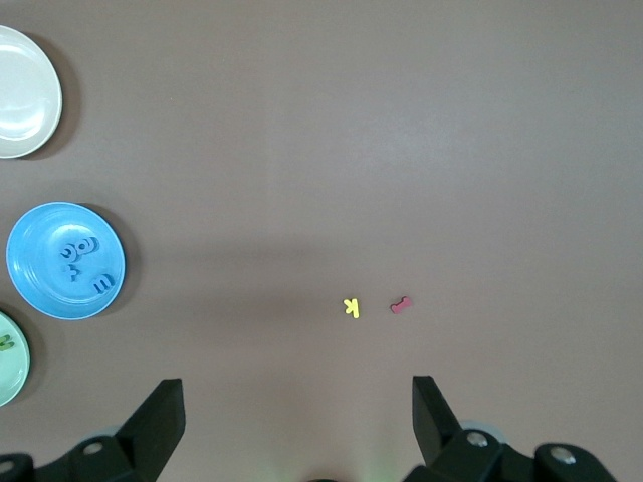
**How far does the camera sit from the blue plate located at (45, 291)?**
25.9 in

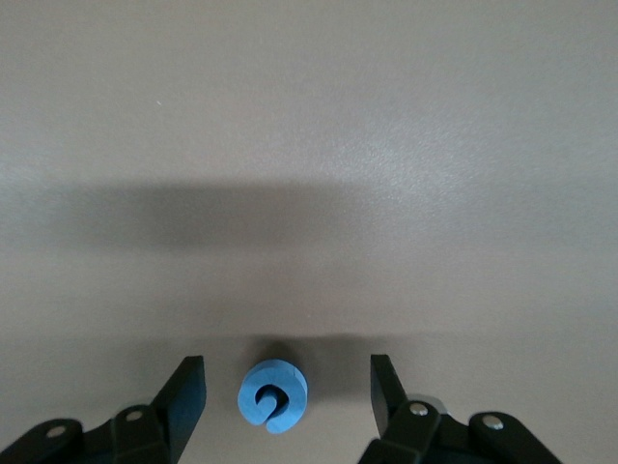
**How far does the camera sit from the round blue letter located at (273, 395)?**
6.8 in

